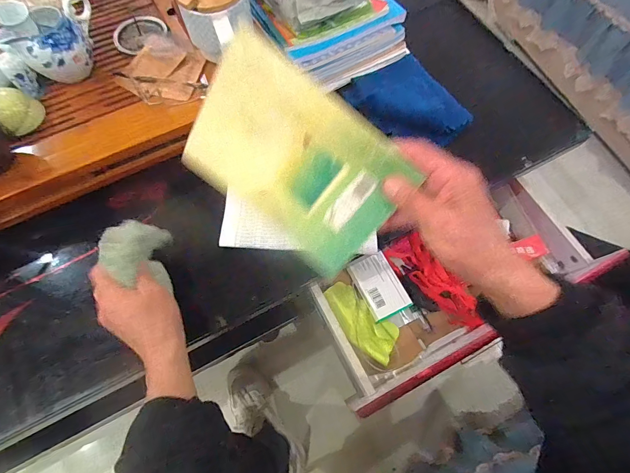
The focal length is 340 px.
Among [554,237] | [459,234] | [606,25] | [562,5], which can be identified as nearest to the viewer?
[459,234]

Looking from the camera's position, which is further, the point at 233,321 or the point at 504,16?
the point at 504,16

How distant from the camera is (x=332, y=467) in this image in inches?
29.15

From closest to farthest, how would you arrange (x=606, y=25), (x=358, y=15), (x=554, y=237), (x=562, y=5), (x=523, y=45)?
(x=358, y=15), (x=554, y=237), (x=606, y=25), (x=562, y=5), (x=523, y=45)

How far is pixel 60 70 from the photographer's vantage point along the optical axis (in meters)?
0.434

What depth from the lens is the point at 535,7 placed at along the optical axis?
997 millimetres

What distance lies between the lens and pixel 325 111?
28.4 centimetres

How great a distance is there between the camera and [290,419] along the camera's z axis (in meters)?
0.763

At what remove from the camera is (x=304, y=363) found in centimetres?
82.5

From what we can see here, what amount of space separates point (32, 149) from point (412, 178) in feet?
1.511

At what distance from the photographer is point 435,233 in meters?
0.263

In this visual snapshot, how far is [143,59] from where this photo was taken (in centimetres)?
48.0

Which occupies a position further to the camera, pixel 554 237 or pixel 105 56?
pixel 554 237

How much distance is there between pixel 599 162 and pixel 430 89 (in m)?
0.807

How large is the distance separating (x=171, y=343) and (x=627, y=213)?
4.017ft

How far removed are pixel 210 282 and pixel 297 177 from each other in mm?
365

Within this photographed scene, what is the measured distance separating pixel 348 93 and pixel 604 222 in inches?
36.10

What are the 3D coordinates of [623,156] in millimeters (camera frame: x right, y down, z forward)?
(870, -226, 949)

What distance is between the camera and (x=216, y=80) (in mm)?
291

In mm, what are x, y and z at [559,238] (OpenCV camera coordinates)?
(412, 3, 567)

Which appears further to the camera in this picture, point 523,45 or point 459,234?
point 523,45

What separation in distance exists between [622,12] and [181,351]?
1.195 m

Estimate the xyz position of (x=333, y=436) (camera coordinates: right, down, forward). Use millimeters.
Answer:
(43, 456, 768)
